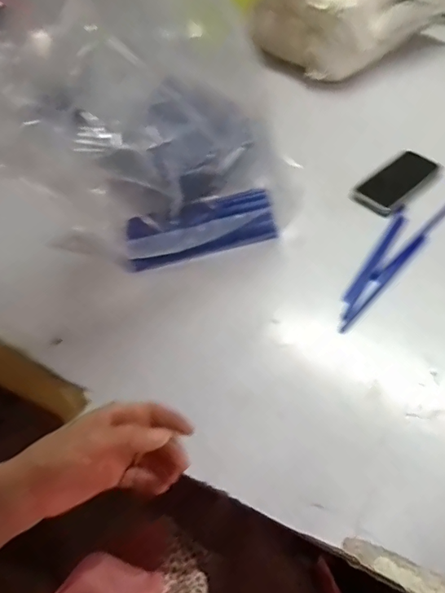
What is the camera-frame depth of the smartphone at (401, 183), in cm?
74.7
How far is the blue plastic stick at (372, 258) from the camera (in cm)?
65.2
